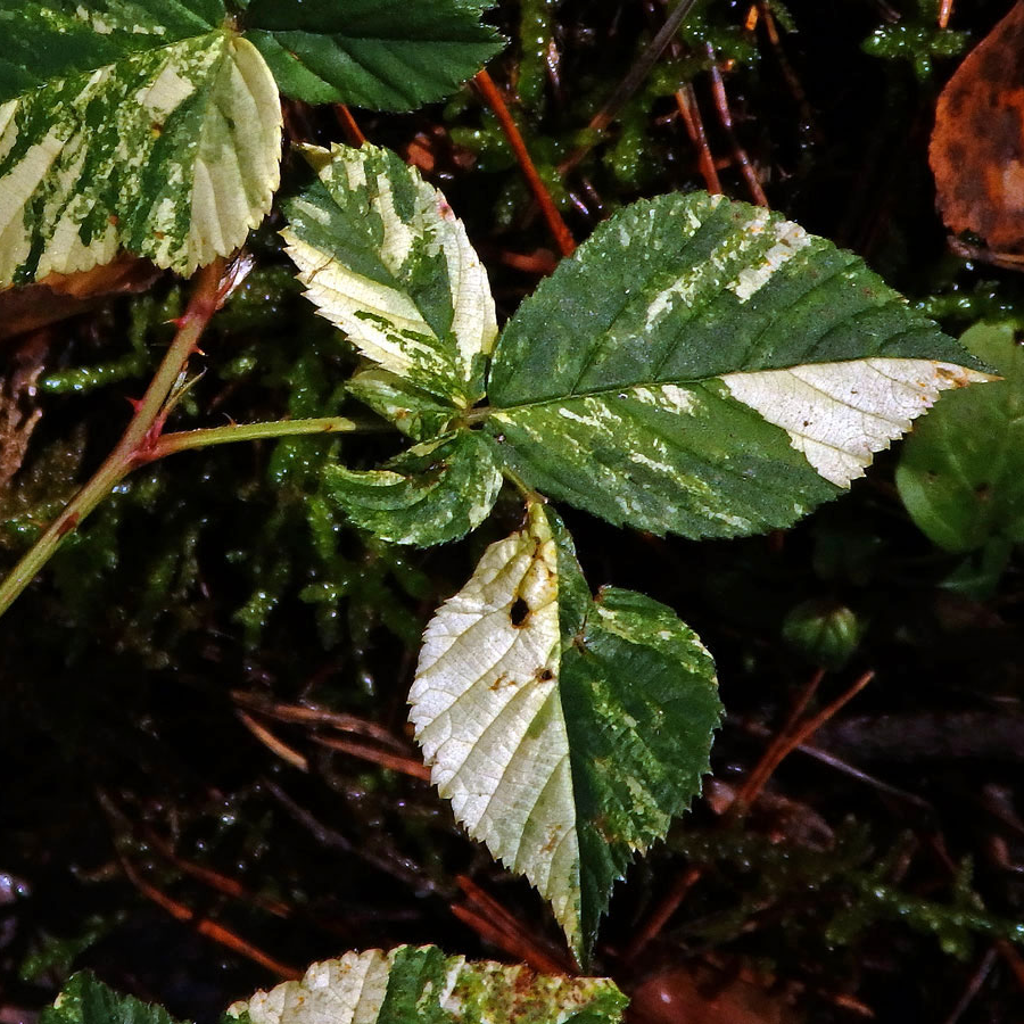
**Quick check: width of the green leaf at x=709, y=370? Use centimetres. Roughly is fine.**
4 cm

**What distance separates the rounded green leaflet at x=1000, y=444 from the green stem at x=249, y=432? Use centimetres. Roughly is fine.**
9 cm

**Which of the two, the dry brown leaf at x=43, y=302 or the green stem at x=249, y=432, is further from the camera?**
the dry brown leaf

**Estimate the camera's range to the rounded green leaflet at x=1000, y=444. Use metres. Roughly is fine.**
0.16 m

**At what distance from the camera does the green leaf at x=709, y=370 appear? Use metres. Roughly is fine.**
0.14 m

